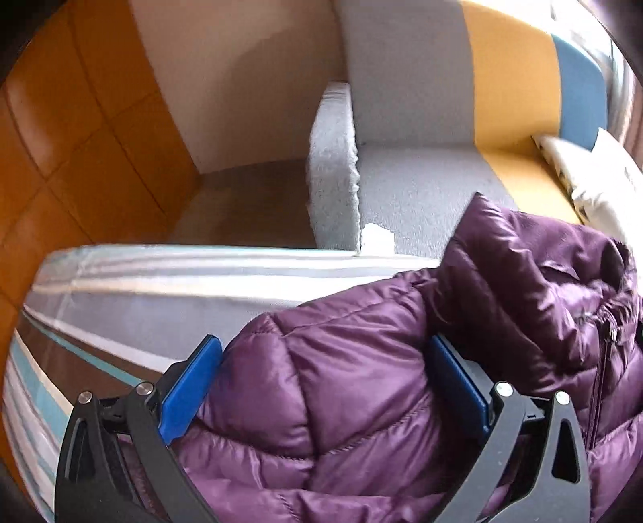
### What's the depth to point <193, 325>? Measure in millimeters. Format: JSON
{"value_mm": 134}

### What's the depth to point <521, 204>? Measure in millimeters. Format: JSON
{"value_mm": 407}

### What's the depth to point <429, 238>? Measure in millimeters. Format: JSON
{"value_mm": 387}

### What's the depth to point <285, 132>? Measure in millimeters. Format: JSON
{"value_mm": 1028}

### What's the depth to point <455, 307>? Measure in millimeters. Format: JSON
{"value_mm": 94}

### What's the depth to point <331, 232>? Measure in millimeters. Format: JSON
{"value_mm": 347}

